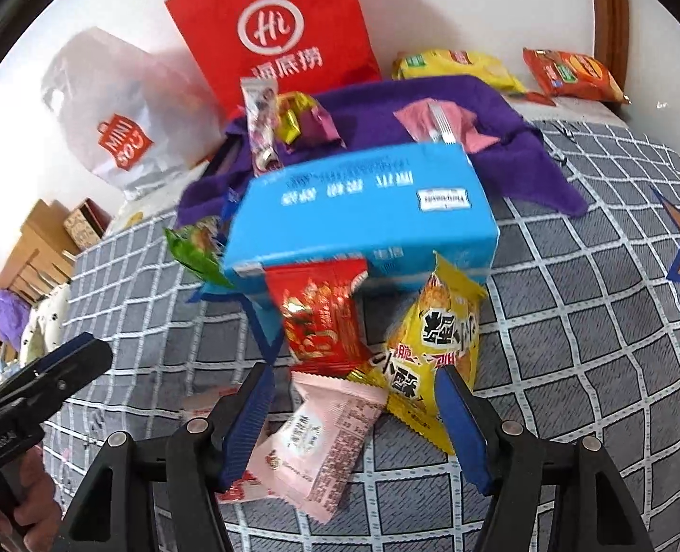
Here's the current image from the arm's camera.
Can the camera see the blue tissue pack right now?
=> yes
Find a pale pink packet. Give the pixel, then the depth in centimetres.
=> <320, 445>, 12.3 cm
Camera-to-red packet at <320, 317> range? Tell me briefly.
=> 14.8 cm.
